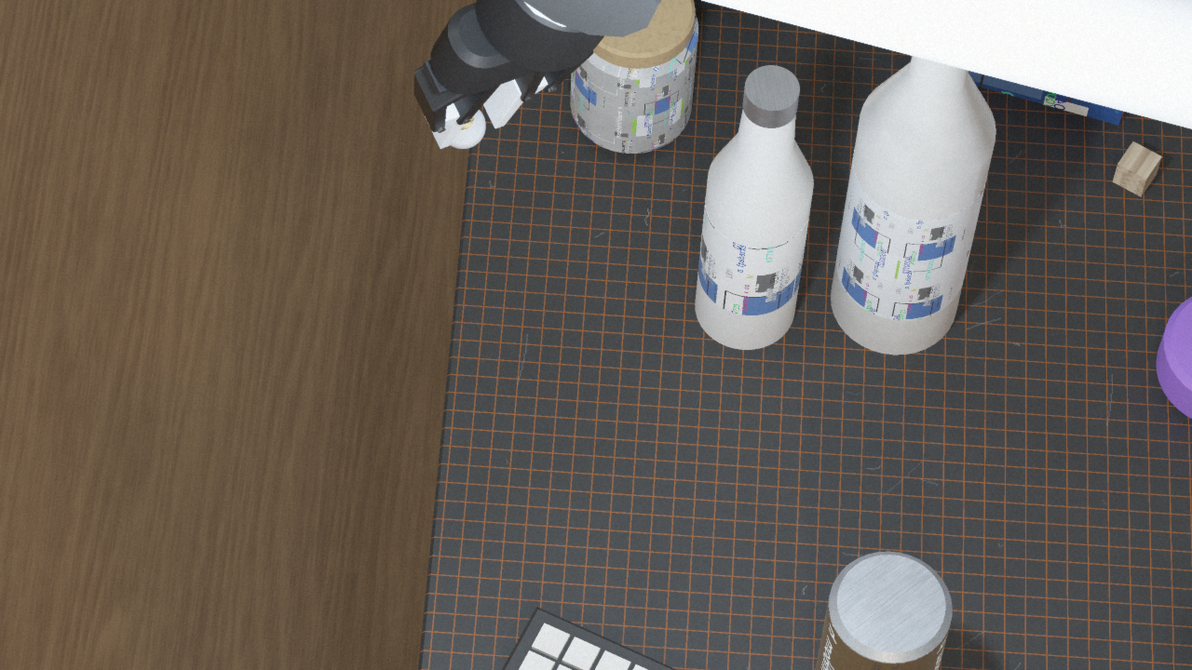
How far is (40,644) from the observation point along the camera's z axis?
2.995m

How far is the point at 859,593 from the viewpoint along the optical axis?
1.871 meters

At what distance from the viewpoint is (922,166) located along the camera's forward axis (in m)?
1.920

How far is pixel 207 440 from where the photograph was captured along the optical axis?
3.100 m

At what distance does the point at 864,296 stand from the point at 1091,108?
0.744 feet

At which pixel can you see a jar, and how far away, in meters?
(640,83), 2.083 meters

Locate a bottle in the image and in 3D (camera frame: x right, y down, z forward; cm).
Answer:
(912, 207), at (17.5, -7.1, 194.9)

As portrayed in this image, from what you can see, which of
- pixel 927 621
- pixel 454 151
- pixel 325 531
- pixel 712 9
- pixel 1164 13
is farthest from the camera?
pixel 454 151

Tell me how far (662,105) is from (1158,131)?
315mm

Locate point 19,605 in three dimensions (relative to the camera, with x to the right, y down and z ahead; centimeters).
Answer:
(-49.5, 23.2, 301.3)

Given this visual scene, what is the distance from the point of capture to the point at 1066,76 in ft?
5.214

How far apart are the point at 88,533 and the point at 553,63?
1.398 metres

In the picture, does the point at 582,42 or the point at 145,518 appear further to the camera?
the point at 145,518

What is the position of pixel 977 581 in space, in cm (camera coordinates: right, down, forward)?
(21.9, 14.1, 201.3)

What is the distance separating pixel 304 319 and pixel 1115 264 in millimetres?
1190

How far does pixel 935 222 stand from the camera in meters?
1.962

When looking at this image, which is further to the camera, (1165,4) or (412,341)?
(412,341)

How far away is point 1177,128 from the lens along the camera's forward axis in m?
2.175

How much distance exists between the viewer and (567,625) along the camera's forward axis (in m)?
1.976
